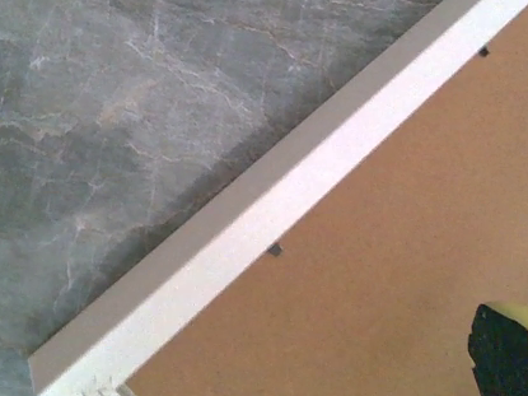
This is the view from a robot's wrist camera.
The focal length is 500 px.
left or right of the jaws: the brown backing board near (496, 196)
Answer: Right
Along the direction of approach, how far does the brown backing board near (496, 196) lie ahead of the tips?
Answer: Around 0.140 m
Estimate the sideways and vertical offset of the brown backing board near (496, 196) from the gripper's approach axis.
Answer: Right 0.133 m and down 0.057 m
